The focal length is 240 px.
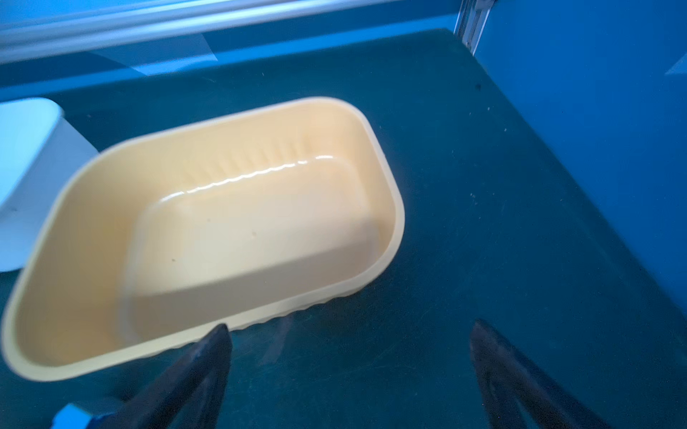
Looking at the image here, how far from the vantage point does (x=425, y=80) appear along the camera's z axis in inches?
13.82

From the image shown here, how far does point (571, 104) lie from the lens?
25.2 cm

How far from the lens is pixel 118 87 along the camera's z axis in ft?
1.257

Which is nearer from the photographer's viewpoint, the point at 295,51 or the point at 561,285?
the point at 561,285

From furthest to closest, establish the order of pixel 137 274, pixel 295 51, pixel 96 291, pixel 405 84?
pixel 295 51 → pixel 405 84 → pixel 137 274 → pixel 96 291

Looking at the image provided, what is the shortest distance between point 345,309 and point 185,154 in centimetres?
20.3

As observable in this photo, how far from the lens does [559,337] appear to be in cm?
18.2

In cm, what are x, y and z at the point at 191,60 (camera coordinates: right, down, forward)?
(-24.8, -22.3, 39.5)

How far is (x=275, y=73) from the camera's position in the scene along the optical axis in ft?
1.242

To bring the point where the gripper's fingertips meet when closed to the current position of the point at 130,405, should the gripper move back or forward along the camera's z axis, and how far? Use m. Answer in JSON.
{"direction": "back", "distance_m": 0.042}

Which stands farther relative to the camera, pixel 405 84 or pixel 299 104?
pixel 405 84

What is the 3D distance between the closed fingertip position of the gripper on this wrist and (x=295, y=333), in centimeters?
10.8

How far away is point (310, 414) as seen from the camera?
6.45 inches

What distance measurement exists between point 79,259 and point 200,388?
18.8 cm

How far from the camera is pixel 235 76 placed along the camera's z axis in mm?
380

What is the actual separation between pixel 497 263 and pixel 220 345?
218mm

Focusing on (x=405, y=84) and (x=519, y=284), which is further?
(x=405, y=84)

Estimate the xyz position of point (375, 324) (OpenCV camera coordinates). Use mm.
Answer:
(27, 87, 190)

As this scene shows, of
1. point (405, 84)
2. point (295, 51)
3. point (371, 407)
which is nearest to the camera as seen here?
point (371, 407)

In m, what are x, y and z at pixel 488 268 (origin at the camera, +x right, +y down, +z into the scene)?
(0.128, 0.051, 0.209)

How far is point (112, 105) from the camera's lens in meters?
0.358

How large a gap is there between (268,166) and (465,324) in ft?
0.765

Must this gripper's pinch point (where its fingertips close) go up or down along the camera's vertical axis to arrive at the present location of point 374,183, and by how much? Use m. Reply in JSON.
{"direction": "up", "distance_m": 0.070}

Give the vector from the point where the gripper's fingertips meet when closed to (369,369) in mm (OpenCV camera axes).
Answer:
(20, 60, 80)

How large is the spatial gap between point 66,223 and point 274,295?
164 millimetres

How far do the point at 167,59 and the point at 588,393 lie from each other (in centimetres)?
60.8

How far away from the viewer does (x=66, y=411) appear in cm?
14.6
